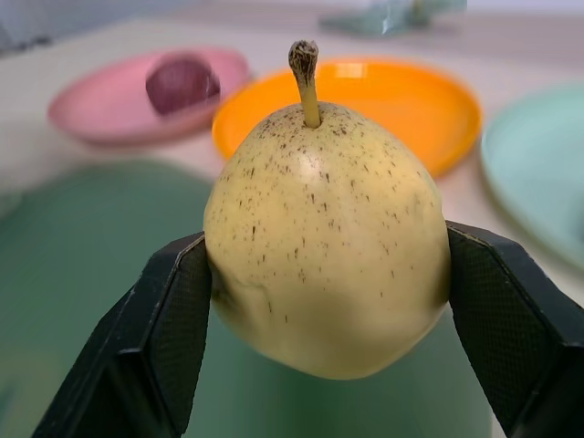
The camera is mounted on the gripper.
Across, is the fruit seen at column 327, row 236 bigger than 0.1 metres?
No.

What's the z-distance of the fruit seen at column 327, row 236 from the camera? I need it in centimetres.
7 centimetres.

